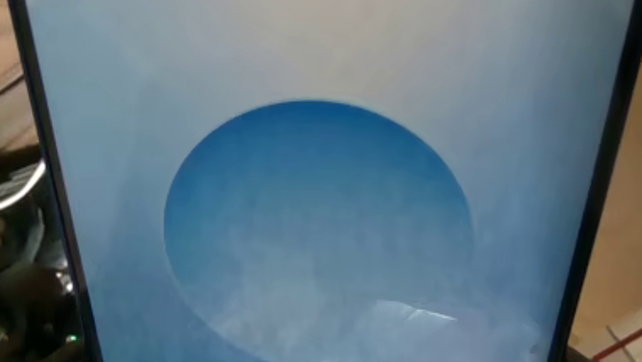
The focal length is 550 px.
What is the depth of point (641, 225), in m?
0.901
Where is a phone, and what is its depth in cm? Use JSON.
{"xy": [331, 48], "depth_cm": 6.7}
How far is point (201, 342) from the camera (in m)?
0.085
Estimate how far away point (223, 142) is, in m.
0.072
